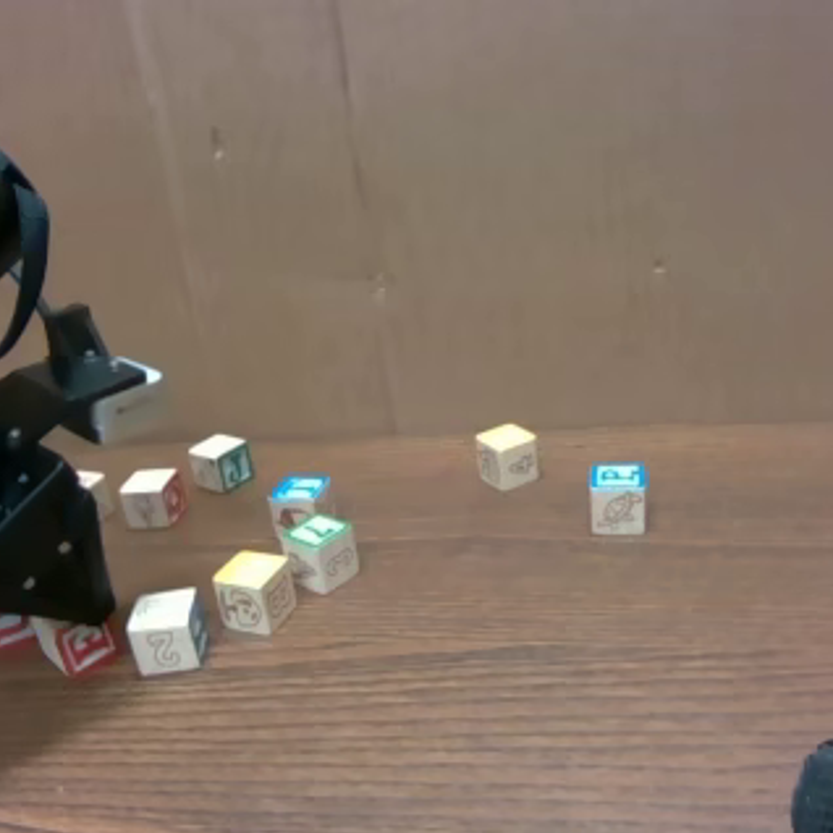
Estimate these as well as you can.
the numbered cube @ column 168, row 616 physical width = 3.6 cm
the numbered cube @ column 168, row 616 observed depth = 41.3 cm
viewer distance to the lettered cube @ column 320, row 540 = 46.2 cm
